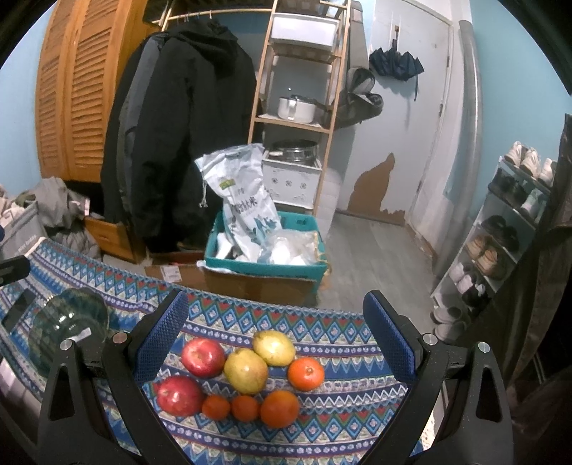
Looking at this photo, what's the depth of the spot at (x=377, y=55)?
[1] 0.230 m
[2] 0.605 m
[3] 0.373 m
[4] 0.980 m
[4] 0.980 m
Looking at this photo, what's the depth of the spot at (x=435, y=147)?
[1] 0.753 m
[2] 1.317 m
[2] 1.317 m
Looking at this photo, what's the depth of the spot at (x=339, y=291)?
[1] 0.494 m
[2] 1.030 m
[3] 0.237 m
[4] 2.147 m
[2] 1.030 m
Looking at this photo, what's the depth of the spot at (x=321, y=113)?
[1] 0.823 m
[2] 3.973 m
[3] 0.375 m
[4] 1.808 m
[1] 0.823 m
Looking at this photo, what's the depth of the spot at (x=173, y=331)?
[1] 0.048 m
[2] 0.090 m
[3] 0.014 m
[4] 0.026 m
[2] 0.090 m
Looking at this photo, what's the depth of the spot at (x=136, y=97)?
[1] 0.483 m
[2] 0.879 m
[1] 0.483 m
